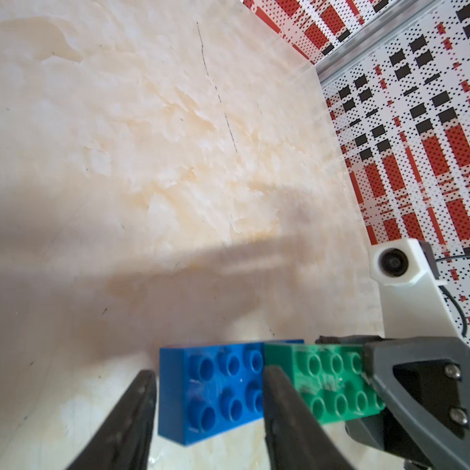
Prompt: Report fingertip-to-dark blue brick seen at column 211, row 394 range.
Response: 0.7in

